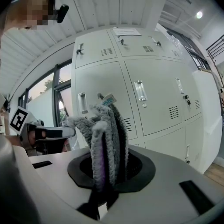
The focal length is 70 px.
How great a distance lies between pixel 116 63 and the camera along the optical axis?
1.037 ft

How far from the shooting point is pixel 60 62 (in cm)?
112.9

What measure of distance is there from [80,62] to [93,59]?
85mm

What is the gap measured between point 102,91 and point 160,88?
30.1 cm

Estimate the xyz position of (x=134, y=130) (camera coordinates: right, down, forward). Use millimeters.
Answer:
(104, 88, 290)

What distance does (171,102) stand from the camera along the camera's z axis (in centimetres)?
28.1

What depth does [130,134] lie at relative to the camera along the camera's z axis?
0.29 m

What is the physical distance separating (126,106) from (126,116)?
42 mm

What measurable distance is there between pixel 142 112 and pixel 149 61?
0.31 m

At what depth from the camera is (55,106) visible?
105.6cm

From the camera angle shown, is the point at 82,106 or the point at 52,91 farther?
the point at 52,91

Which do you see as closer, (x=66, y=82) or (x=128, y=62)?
(x=128, y=62)

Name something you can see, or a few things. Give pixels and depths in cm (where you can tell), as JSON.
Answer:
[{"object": "lockers", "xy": [145, 87], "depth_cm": 29.8}, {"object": "cloth", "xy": [104, 130]}]

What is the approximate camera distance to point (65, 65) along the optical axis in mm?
1196

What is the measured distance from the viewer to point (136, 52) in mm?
314

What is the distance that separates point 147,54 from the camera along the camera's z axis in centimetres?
30.9

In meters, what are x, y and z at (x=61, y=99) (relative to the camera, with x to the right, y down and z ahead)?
(-1.051, -0.264, 1.152)
